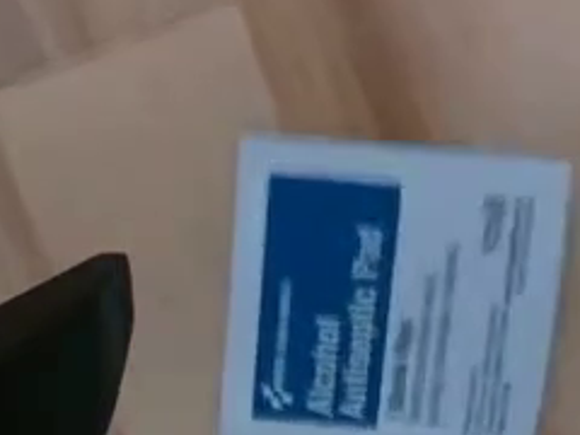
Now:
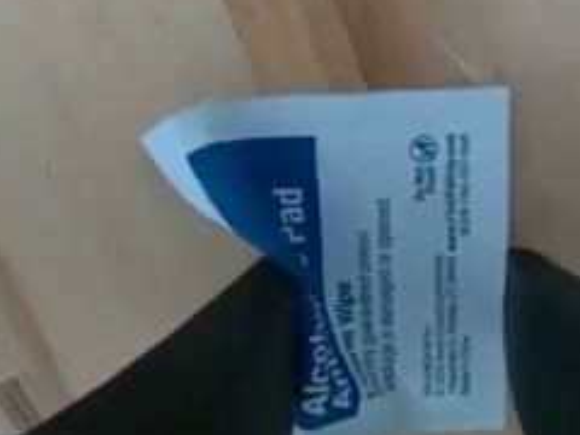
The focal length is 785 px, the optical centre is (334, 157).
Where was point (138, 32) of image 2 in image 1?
[192, 107]
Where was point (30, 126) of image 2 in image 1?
[92, 186]
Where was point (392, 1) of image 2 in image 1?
[410, 84]
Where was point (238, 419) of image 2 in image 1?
on the gripper
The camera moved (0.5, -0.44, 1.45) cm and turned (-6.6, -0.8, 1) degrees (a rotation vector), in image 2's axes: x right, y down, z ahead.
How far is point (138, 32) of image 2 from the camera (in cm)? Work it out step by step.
Match in image 1: (192, 107)
Lens distortion: small
Corrected for the turn = (192, 107) rotated by (6.6, 0.8, -1) degrees = (200, 18)
Shift in x = 200 - 138 = 62 px
Pixels from centre = 200 - 334 = -134 px
Depth = (focal length * move right - pixels from centre * move ahead) / shift = (785 * 0.5 - (-134) * 1.45) / 62 = (392.5 - (-194.3)) / 62 = 586.8 / 62 = 9.5 cm
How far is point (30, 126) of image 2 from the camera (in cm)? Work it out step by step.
Match in image 1: (92, 186)
Lens distortion: small
Corrected for the turn = (92, 186) rotated by (6.6, 0.8, -1) degrees = (103, 100)
Shift in x = 103 - 30 = 73 px
Pixels from centre = 103 - 334 = -231 px
Depth = (focal length * move right - pixels from centre * move ahead) / shift = (785 * 0.5 - (-231) * 1.45) / 73 = (392.5 - (-334.95)) / 73 = 727.45 / 73 = 10.0 cm
